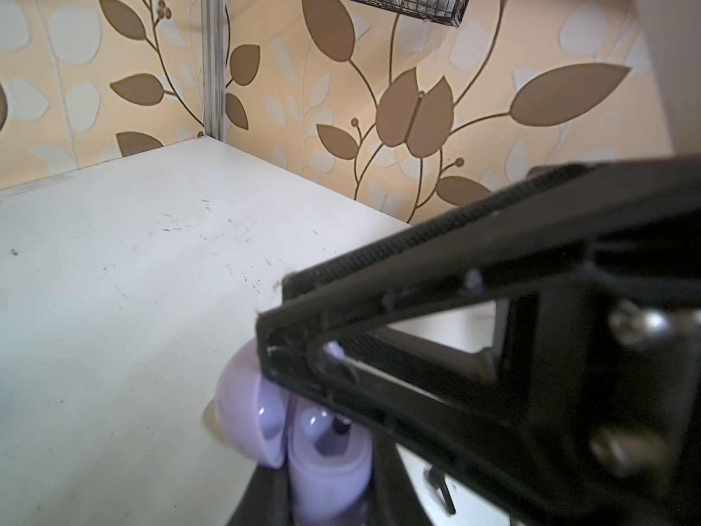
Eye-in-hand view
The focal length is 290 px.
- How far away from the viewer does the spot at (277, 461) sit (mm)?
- 64 mm
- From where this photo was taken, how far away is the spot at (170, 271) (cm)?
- 34.7 cm
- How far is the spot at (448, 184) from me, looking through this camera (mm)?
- 617 mm
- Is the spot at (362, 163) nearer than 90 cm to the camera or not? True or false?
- true
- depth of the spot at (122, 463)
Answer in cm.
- 20.5 cm
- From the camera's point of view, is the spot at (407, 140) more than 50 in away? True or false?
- false
